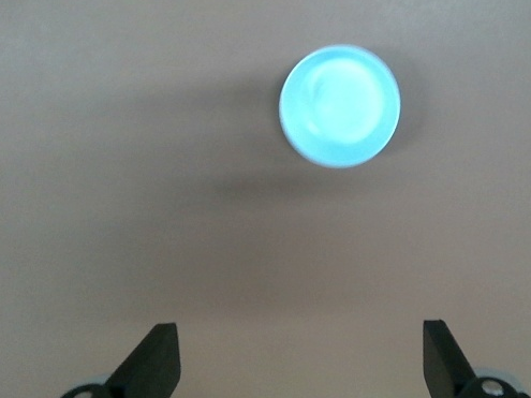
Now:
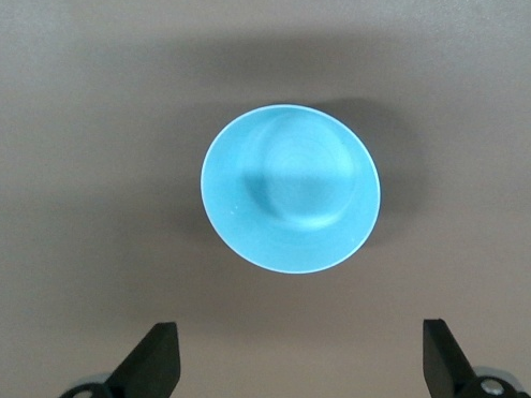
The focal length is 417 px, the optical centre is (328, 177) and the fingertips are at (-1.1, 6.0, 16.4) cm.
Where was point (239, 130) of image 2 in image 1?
[299, 74]
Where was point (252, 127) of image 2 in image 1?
[308, 71]
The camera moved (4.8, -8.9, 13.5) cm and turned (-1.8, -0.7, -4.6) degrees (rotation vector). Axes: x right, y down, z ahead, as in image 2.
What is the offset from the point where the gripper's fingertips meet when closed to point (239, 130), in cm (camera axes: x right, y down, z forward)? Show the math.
In image 1: (299, 74)
Lens distortion: small
With the camera's turn undone = (299, 74) rotated by (1.8, 0.7, 4.6) degrees = (313, 58)
Disparity in x = 313 - 239 = 74 px
Pixels from centre = 313 - 328 = -15 px
Depth = (focal length * move right - pixels from centre * move ahead) / disparity = (417 * 4.8 - (-15) * 13.5) / 74 = (2001.6 - (-202.5)) / 74 = 2204.1 / 74 = 29.8 cm
Right of the camera = (x - centre x) * depth / focal length = (239 - 328) * 29.8 / 417 = -6.4 cm
Down from the camera = (y - centre y) * depth / focal length = (130 - 177) * 29.8 / 417 = -3.4 cm
Offset = (right, down, depth) - fingertips = (-6.4, -3.4, 29.8) - (-1.1, 6.0, 16.4) = (-5.3, -9.4, 13.4) cm
If I closed now, would that point be between the fingertips? no
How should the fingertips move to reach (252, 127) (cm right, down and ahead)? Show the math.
In image 1: (308, 71)
Lens distortion: small
With the camera's turn undone = (308, 71) rotated by (1.8, 0.7, 4.6) degrees = (322, 56)
Disparity in y = 56 - 127 = -71 px
Pixels from centre = 56 - 177 = -121 px
Depth = (focal length * move down - pixels from centre * move ahead) / disparity = (417 * (-8.9) - (-121) * 13.5) / (-71) = (-3711.3 - (-1633.5)) / (-71) = -2077.8 / (-71) = 29.3 cm
Right of the camera = (x - centre x) * depth / focal length = (252 - 328) * 29.3 / 417 = -5.3 cm
Down from the camera = (y - centre y) * depth / focal length = (127 - 177) * 29.3 / 417 = -3.5 cm
Offset = (right, down, depth) - fingertips = (-5.3, -3.5, 29.3) - (-1.1, 6.0, 16.4) = (-4.2, -9.5, 12.9) cm
If I closed now, would that point be between the fingertips? no
